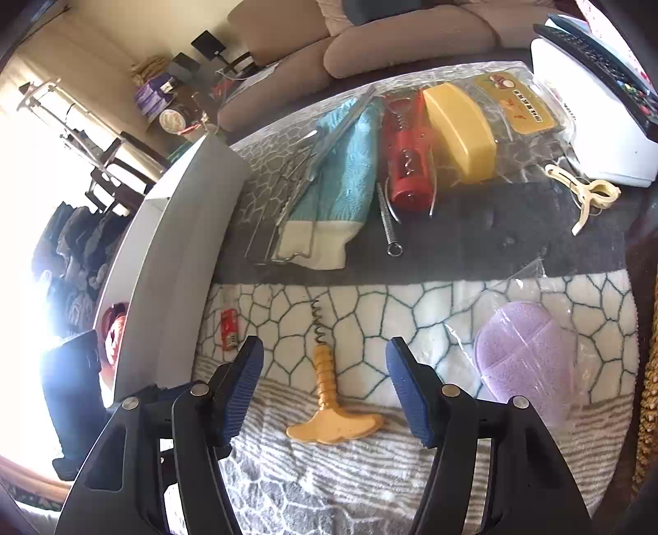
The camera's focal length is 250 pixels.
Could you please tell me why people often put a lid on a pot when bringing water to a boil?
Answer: A lid traps heat and steam, so the water boils faster.
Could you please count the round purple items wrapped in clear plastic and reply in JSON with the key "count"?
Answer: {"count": 1}
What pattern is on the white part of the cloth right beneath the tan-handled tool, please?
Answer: Dark wavy stripes, like zebra print
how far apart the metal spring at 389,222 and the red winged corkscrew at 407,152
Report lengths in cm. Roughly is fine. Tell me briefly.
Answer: Around 7 cm, point to point.
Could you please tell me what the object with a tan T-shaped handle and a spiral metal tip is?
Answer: It is a corkscrew.
